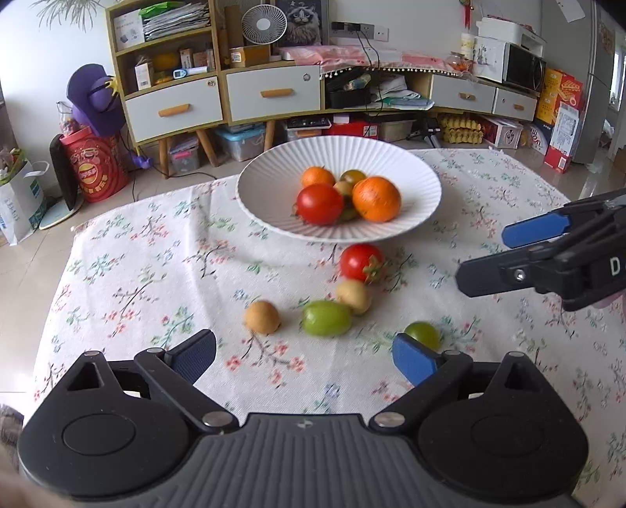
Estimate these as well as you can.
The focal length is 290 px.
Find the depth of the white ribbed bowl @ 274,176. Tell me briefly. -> It's about 31.9 centimetres away.
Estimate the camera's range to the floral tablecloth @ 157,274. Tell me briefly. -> About 25.6 centimetres.
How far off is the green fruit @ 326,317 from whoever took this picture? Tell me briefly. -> Roughly 19.4 centimetres from the viewpoint.
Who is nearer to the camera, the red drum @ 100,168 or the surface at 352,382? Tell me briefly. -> Looks like the surface at 352,382.
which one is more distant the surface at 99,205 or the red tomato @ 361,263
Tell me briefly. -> That would be the surface at 99,205.
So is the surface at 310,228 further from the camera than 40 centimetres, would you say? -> No.
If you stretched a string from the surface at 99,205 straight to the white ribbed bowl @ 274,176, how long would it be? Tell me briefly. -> It's about 109.0 centimetres.
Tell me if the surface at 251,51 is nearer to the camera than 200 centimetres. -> Yes.
